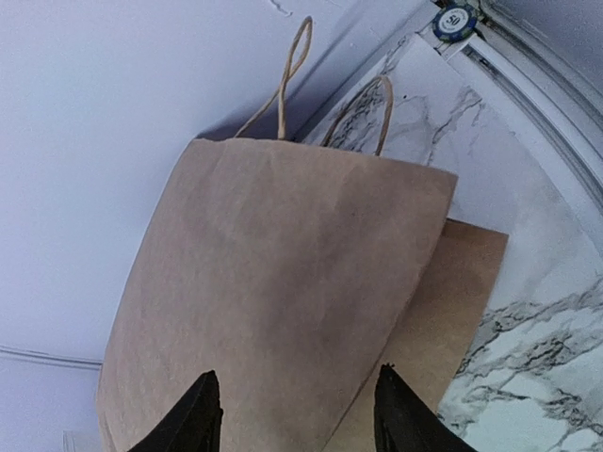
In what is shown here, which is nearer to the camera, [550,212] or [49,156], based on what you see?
[550,212]

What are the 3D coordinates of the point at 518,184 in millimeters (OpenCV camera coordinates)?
(113, -20, 135)

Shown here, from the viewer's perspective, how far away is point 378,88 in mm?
225

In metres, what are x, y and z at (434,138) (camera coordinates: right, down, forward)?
(0.086, -0.051, 0.180)

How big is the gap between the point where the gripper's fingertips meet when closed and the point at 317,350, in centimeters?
1.6

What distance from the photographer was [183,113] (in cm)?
27.0

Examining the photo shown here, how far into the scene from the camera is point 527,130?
13.8 cm

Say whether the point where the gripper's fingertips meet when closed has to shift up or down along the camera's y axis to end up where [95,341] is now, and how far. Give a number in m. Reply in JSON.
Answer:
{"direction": "down", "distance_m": 0.259}

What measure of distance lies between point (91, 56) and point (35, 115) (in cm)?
8.5

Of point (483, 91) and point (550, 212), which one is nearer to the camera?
point (550, 212)

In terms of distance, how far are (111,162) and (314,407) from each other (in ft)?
0.988

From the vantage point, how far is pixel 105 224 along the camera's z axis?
364 millimetres

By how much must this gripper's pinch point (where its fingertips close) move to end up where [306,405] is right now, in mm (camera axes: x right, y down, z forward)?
(3, 11, 6)

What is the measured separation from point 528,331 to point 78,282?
0.587 m

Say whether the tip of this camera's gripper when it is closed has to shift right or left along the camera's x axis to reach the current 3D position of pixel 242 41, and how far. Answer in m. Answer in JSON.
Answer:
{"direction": "left", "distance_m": 0.041}

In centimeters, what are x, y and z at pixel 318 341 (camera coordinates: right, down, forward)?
(0.9, 4.0, 10.5)

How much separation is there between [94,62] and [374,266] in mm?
256

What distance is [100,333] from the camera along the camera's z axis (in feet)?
2.190

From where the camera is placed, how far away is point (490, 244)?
140 millimetres

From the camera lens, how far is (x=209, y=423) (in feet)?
0.262

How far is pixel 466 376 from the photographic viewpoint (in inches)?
5.27

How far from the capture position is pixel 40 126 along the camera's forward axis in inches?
9.12

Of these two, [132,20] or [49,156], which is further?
[49,156]

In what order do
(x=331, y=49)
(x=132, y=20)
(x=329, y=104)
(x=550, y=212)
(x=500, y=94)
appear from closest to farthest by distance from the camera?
(x=550, y=212), (x=500, y=94), (x=132, y=20), (x=331, y=49), (x=329, y=104)

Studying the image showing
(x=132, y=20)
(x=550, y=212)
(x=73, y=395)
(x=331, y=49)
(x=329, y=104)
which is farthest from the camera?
(x=73, y=395)

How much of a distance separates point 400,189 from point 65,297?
626 mm

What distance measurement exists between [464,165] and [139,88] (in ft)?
0.821
